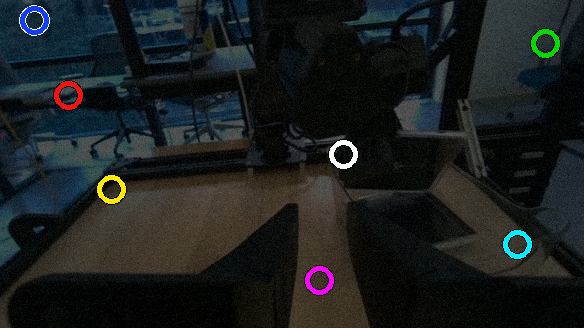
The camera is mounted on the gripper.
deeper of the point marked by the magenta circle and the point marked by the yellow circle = The point marked by the yellow circle.
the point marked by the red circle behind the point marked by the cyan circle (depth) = 130.3cm.
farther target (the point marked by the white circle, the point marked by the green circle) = The point marked by the green circle.
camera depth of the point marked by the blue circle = 283.8cm.
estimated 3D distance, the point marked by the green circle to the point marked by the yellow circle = 333.8cm.
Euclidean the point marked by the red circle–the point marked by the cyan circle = 213.8cm.
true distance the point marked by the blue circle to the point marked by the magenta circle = 387.8cm.
